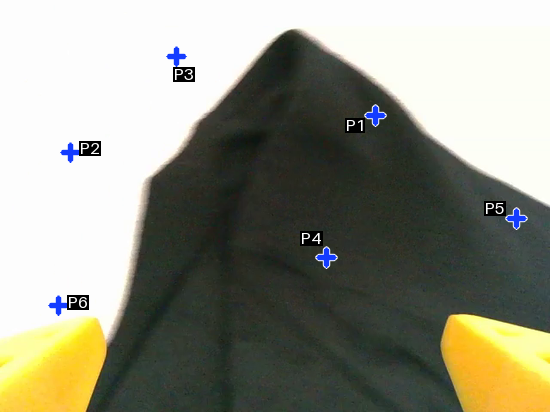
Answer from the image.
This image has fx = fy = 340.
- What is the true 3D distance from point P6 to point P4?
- around 11.9 centimeters
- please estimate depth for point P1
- around 17.1 centimeters
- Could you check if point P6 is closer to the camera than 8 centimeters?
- no
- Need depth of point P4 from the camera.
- around 16.0 centimeters
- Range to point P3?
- around 15.7 centimeters
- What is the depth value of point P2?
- around 14.6 centimeters
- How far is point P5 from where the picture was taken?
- around 18.4 centimeters
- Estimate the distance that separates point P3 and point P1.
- around 10.1 centimeters
